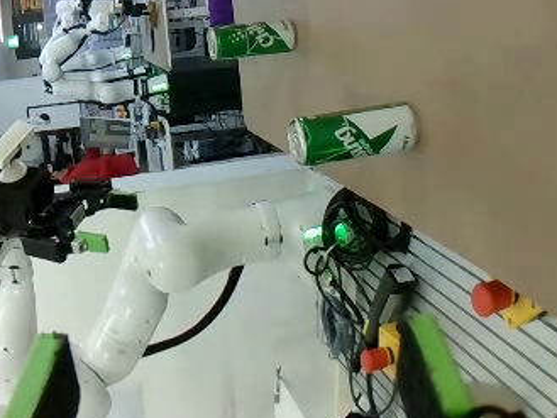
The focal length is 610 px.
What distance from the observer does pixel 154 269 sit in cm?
103.7

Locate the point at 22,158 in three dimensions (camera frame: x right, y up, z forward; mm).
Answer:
(-309, 58, 695)

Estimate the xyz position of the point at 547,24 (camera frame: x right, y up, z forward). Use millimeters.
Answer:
(215, 137, 435)

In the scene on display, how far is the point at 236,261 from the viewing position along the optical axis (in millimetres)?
1136

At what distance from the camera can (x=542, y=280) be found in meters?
0.495

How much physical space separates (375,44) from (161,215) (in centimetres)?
53.6

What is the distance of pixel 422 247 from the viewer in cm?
92.7

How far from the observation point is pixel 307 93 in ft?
3.074

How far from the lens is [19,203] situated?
27.08 inches

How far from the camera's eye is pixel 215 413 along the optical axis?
241.0cm

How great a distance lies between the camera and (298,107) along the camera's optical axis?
3.237ft

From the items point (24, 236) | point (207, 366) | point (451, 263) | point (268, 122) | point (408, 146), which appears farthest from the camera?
point (207, 366)

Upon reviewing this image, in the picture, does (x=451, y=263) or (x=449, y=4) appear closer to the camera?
(x=449, y=4)

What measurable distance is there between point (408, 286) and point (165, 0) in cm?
286.5

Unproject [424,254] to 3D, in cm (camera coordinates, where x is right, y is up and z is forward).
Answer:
(22.4, -7.2, 92.3)

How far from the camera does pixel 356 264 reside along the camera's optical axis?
3.558 ft

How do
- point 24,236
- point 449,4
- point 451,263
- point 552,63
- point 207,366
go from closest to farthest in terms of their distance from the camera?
point 552,63
point 449,4
point 24,236
point 451,263
point 207,366

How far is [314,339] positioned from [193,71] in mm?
1794

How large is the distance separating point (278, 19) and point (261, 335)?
63.05 inches

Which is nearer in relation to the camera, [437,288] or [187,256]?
[437,288]

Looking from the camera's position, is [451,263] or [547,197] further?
[451,263]

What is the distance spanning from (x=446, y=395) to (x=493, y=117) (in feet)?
1.469

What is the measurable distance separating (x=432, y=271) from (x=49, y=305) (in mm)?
1471
